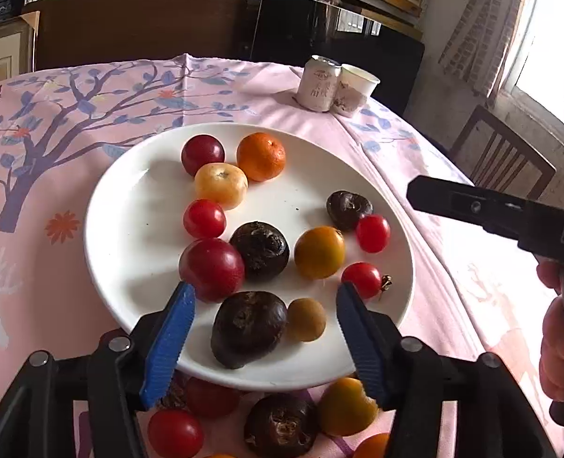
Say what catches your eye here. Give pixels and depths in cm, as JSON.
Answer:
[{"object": "wooden chair", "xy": [501, 155], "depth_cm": 73.2}, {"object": "drink can", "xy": [319, 84], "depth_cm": 43.8}, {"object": "paper cup", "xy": [357, 90], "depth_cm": 45.3}, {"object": "small brown longan", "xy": [306, 319], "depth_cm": 17.1}, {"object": "white plate", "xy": [137, 226], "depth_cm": 20.3}, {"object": "dark chestnut", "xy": [248, 328], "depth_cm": 14.2}]

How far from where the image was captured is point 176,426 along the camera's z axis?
0.366 ft

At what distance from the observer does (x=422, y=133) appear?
147.9 cm

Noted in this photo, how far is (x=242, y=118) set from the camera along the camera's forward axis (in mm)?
384

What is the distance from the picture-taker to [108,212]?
7.17 inches

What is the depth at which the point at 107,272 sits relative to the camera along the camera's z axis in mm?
151

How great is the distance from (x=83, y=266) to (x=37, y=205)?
90 mm

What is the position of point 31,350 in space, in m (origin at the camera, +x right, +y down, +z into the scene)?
(-0.158, 0.081, 0.121)

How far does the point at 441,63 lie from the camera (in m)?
1.225

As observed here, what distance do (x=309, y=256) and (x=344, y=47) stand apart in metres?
1.259

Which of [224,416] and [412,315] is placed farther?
[412,315]

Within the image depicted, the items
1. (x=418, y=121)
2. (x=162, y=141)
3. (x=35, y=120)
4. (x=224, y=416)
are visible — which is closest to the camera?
(x=224, y=416)

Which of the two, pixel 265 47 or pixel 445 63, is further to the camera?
pixel 445 63

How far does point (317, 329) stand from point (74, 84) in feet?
1.637

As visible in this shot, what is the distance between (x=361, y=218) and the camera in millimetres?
254

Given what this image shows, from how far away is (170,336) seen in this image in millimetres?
85

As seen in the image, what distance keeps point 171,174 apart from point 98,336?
6.08 inches

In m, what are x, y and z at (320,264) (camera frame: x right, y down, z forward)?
(0.027, 0.025, 0.201)
